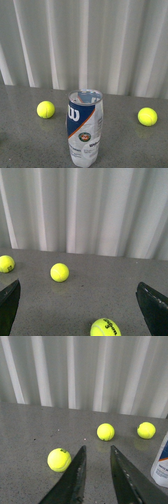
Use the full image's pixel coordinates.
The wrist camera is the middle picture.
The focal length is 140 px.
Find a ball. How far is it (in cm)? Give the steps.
Pixel: (106, 328)
Edges: (91, 327), (118, 327)
Size in pixels = 118 - 91 = 27 px
True size: about 6.0 cm
Distance from the camera = focal length * true size / size in pixels = 140 * 6.0 / 27 = 31.1 cm
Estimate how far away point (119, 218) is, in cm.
59.4
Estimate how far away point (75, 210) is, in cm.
59.8
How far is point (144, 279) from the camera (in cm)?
54.4
